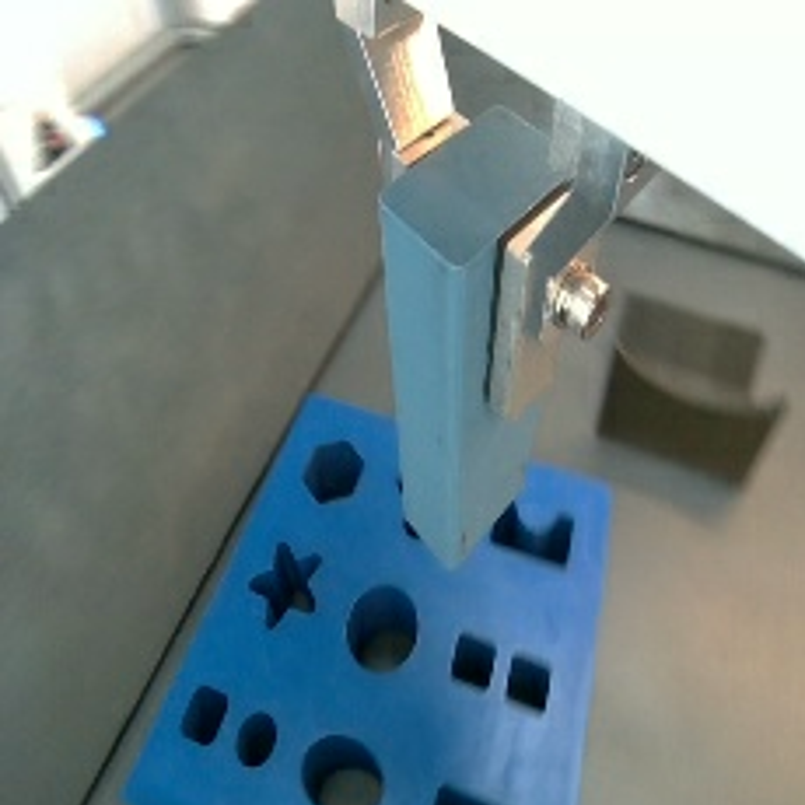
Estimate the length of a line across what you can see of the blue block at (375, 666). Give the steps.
True size ≈ 22.5 cm
Edge pixels: (208, 616), (583, 730)
Size in pixels = sqrt((583 - 208)^2 + (730 - 616)^2) = 392 px
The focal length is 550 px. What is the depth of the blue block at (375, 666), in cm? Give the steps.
Distance = focal length * true size / size in pixels = 550 * 22.5 / 392 = 31.6 cm
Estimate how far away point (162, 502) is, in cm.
38.3
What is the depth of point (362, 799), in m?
0.326
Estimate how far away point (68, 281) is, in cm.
36.1
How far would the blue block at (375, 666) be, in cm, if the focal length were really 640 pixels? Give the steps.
Distance = focal length * true size / size in pixels = 640 * 22.5 / 392 = 36.7 cm
